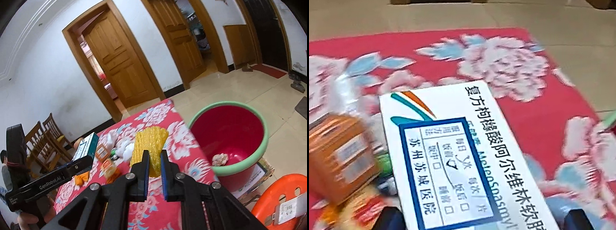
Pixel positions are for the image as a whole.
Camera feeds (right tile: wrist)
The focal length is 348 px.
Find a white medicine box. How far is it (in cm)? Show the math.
Position in the image: (470, 182)
Edges: (400, 206), (530, 167)
Span in pixels = √((530 - 400)² + (206 - 167)²) = 136 px
True span ≈ 4.9 cm
Depth = focal length · true span / span in pixels = 348 · 4.9 / 136 = 12.5 cm
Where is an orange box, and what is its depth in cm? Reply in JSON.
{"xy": [337, 162], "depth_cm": 20.9}
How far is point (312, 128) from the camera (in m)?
0.23
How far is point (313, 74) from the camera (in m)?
0.34
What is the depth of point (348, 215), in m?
0.21
